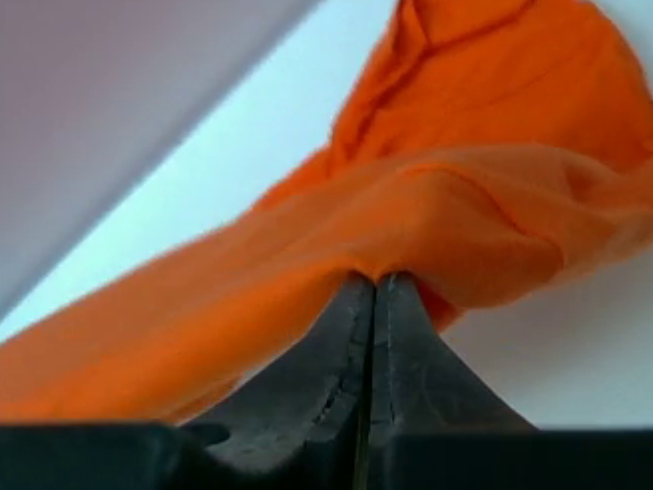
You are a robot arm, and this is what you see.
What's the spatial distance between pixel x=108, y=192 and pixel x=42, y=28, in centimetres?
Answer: Roughly 18.3 cm
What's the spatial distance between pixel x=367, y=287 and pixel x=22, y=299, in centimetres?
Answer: Roughly 67.4 cm
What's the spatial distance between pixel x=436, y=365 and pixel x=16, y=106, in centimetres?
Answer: Roughly 52.6 cm
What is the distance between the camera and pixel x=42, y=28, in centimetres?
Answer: Roughly 51.7 cm
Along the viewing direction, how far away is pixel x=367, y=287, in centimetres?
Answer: Roughly 13.3 cm
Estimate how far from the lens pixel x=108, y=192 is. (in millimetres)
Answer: Roughly 673 mm
